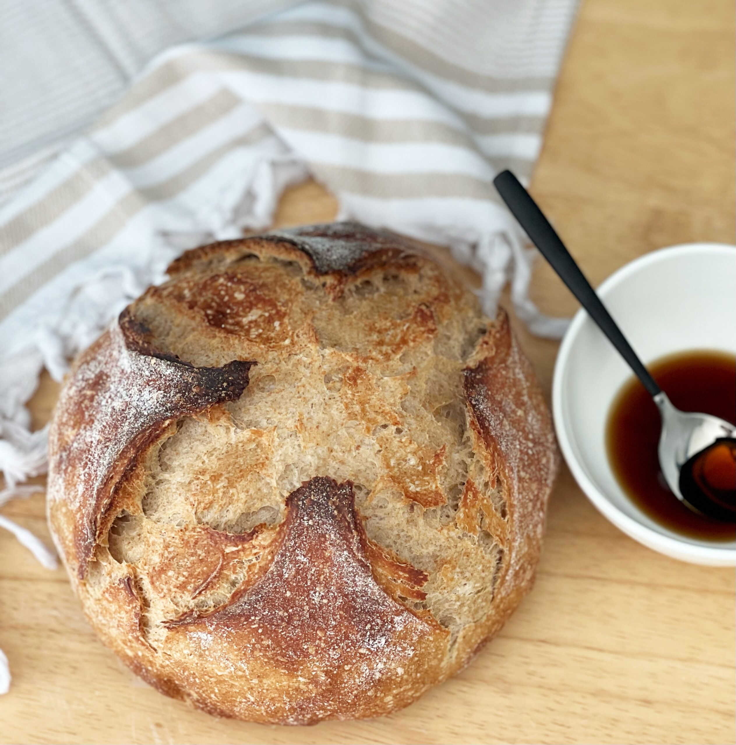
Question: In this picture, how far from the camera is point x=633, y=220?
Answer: 601 millimeters

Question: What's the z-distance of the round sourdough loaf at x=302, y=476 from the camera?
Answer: 465 millimeters

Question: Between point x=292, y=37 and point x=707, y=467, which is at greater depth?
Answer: Point x=292, y=37

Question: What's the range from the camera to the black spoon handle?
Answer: 515 millimeters

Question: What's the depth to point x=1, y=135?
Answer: 584 millimeters

